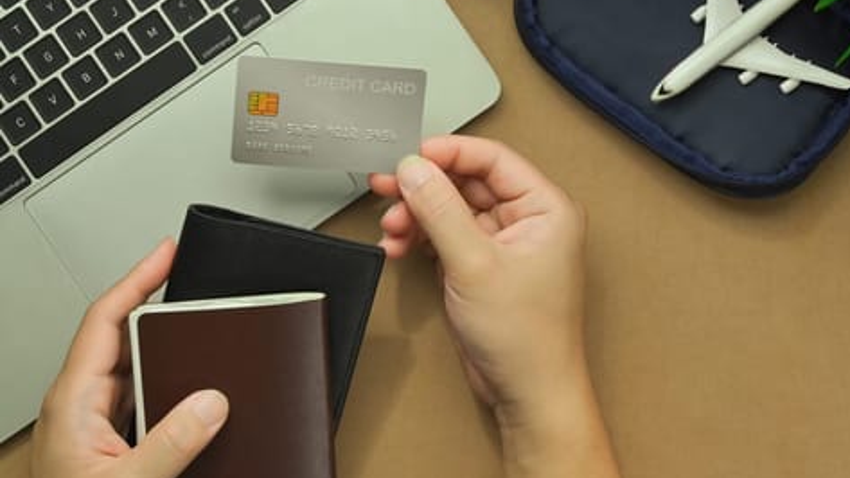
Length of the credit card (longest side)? 8.7 cm
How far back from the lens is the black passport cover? 70.2 cm
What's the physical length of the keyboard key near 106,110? 9.1 cm
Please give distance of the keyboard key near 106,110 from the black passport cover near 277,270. 11.7 cm
